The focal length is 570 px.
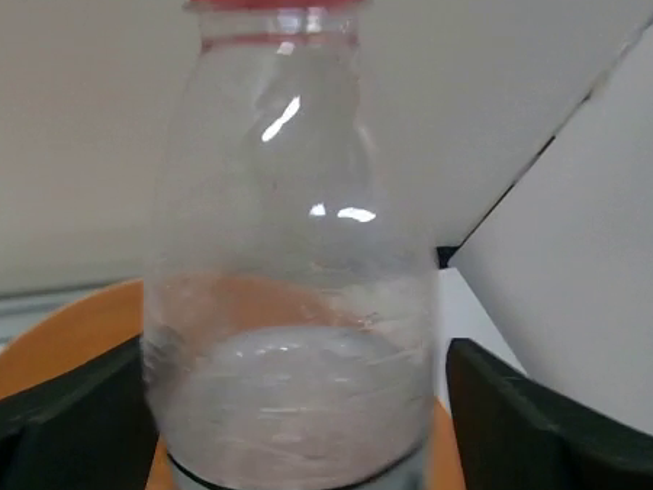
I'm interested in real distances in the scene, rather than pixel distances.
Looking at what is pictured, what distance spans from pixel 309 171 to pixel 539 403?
0.192ft

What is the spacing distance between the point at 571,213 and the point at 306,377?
62.3 cm

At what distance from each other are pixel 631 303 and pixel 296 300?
59.7 centimetres

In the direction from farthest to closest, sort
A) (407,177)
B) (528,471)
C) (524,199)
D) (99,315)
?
(524,199) → (407,177) → (99,315) → (528,471)

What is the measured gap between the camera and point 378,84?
48.2cm

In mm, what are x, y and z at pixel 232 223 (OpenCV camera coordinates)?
(-18, -4, 111)

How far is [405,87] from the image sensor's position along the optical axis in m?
0.498

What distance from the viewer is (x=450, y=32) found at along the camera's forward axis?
1.536 feet

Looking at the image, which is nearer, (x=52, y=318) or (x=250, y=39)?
(x=250, y=39)

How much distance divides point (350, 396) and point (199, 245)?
0.140ft

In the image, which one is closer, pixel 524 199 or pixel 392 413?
pixel 392 413

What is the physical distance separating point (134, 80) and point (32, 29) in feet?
0.222

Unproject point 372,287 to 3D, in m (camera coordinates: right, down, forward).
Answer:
(0.009, 0.009, 0.115)

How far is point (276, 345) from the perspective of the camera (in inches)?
4.47

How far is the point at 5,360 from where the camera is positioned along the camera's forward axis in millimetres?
217

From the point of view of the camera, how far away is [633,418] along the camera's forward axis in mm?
607

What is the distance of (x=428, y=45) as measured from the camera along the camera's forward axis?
1.541ft

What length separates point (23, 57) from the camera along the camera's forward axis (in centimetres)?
33.5

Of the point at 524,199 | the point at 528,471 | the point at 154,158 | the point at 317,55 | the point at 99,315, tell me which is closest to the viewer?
the point at 528,471

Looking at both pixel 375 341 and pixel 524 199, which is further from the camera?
pixel 524 199

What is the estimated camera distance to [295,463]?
0.110 meters

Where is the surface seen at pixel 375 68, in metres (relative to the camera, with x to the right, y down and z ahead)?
(0.039, -0.140, 0.465)
